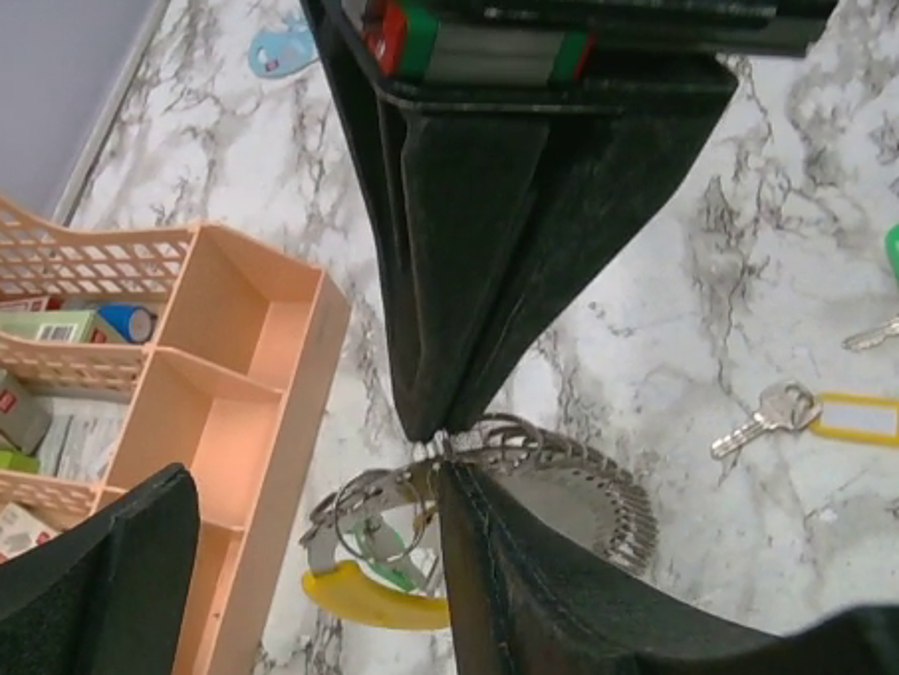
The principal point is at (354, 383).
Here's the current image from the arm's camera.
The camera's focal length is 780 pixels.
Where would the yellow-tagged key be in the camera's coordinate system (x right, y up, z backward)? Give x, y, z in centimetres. (23.0, -1.6, -35.6)
